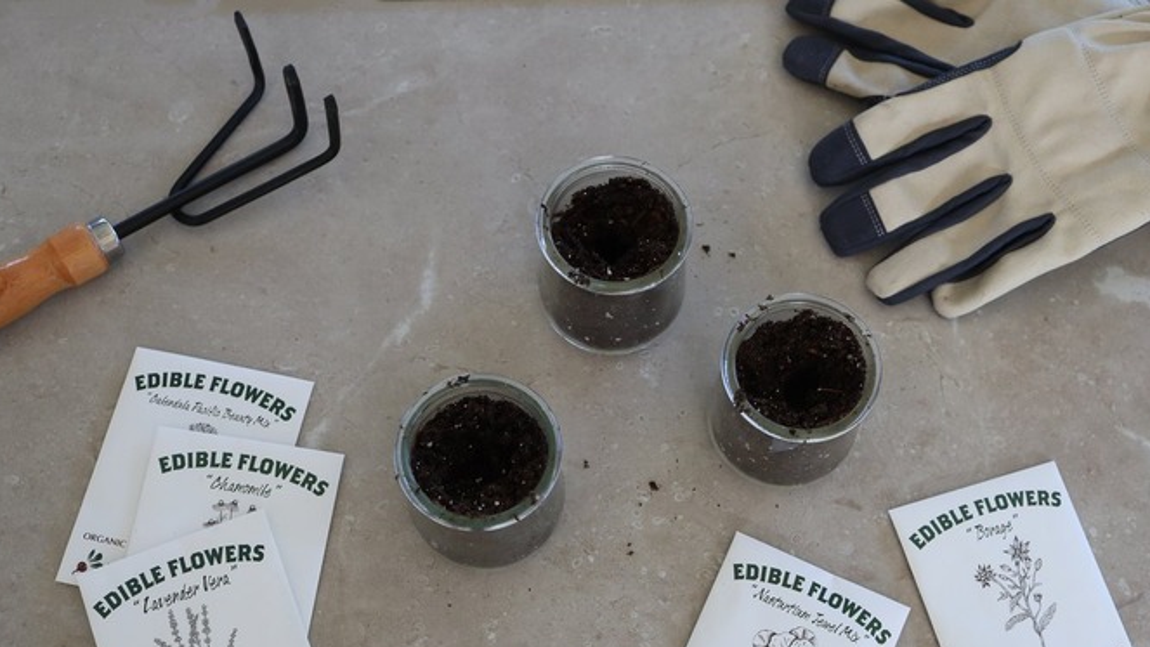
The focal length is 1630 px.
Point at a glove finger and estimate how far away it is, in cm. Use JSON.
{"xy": [963, 259], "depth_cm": 73.0}
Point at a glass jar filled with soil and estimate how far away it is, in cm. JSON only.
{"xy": [613, 254], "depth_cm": 70.0}
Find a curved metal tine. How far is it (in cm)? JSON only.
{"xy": [226, 170], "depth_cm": 72.5}
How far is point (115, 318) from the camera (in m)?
0.719
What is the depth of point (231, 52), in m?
0.754
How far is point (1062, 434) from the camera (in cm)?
73.2
